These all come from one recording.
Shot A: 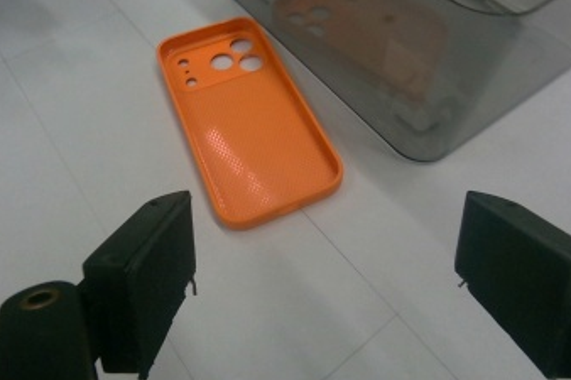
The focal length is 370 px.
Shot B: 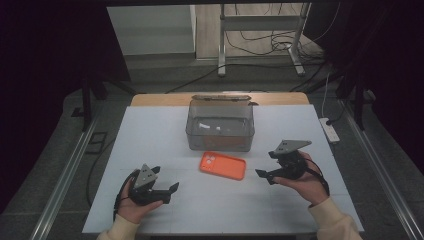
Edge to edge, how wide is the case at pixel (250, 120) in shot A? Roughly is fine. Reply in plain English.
It measures about 8 cm.
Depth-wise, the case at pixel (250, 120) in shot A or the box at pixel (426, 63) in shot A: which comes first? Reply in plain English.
The box is nearer.
